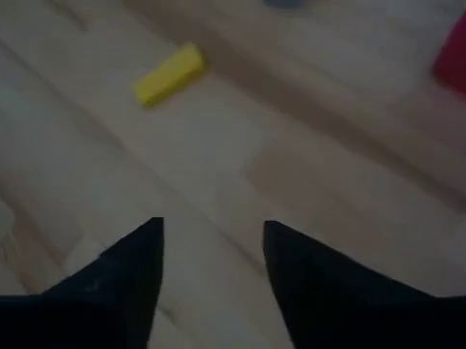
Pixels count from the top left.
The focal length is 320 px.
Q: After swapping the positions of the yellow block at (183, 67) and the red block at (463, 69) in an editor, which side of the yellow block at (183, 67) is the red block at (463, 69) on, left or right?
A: Left
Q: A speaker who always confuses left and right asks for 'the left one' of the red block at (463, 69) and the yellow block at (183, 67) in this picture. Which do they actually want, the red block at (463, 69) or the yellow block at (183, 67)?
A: The red block
